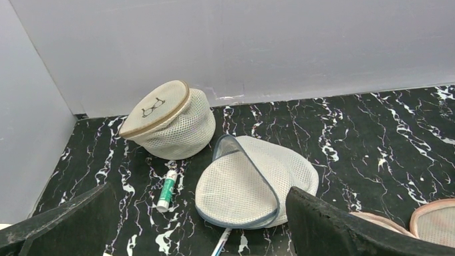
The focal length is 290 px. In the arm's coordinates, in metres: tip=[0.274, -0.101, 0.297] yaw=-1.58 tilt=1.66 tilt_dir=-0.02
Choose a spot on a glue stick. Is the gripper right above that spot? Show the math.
Glue stick: at (171, 177)
Going straight down, the gripper lands: below the picture
Gap right in the picture ≈ -0.091 m
Gap up in the picture ≈ 0.256 m
Picture right, in the arm's axes = (cos(yaw), sin(yaw)) = (cos(-1.58), sin(-1.58)) = (-0.009, -1.000)
Picture up, in the arm's axes = (-sin(yaw), cos(yaw)) = (1.000, -0.009)
Move = gap right × picture right + gap up × picture up = -0.091 × (-0.009, -1.000) + 0.256 × (1.000, -0.009) = (0.257, 0.089) m
Goal = tip + move = (0.274, -0.101) + (0.257, 0.089) = (0.531, -0.012) m
Length of the move = √(0.257² + 0.089²) = 0.272 m
Lined up (within 0.02 m)? 0.272 ≥ 0.02, so no
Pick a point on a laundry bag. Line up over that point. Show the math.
Laundry bag: at (169, 124)
Going straight down, the gripper lands: below the picture
Gap right in the picture ≈ -0.087 m
Gap up in the picture ≈ 0.320 m
Picture right, in the arm's axes = (cos(yaw), sin(yaw)) = (cos(-1.58), sin(-1.58)) = (-0.009, -1.000)
Picture up, in the arm's axes = (-sin(yaw), cos(yaw)) = (1.000, -0.009)
Move = gap right × picture right + gap up × picture up = -0.087 × (-0.009, -1.000) + 0.320 × (1.000, -0.009) = (0.321, 0.084) m
Goal = tip + move = (0.274, -0.101) + (0.321, 0.084) = (0.595, -0.017) m
Length of the move = √(0.321² + 0.084²) = 0.332 m
Already lined up (within 0.02 m)? 0.332 ≥ 0.02, so no
